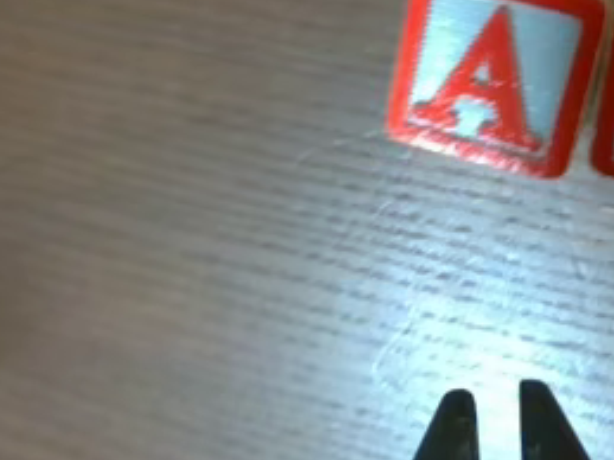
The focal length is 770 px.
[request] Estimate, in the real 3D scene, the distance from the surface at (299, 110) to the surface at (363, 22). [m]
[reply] 0.023 m
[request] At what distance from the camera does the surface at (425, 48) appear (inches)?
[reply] 4.5 in
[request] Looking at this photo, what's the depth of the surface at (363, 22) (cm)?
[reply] 14.7 cm
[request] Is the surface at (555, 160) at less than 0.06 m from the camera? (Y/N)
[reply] N
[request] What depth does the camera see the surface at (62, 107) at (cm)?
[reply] 18.0 cm
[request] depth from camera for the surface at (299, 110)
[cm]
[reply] 15.8 cm
